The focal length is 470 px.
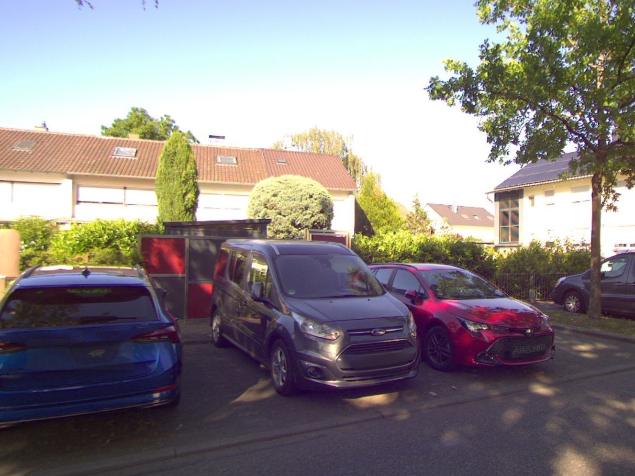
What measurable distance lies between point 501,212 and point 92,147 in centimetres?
2715

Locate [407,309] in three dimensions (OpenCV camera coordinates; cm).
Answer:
(115, 88, 589)

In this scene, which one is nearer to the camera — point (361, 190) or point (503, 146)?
point (503, 146)

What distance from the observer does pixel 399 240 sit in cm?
1297

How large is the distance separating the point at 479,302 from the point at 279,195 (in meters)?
13.1

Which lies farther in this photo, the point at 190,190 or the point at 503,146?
the point at 190,190

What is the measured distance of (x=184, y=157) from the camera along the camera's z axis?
62.4ft

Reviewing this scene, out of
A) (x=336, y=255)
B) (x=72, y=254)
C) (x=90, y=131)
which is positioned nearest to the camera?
(x=336, y=255)

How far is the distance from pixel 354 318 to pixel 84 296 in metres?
3.81

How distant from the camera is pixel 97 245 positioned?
10661 millimetres

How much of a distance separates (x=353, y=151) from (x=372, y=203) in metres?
6.74

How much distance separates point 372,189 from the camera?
113 feet

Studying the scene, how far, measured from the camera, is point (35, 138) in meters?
27.5

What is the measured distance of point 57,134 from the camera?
28.7 meters

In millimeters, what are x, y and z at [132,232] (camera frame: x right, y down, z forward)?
(-4375, -122, 11795)

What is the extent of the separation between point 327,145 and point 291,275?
30.6m

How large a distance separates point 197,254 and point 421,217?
21.4m

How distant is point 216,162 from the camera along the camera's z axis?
2845cm

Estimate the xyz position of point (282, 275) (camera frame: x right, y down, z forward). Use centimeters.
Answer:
(-59, 62, 827)

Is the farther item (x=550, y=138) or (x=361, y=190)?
(x=361, y=190)

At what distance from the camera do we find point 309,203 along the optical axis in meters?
19.0

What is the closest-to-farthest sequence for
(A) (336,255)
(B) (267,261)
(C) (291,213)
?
(B) (267,261)
(A) (336,255)
(C) (291,213)

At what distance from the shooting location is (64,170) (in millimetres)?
25412
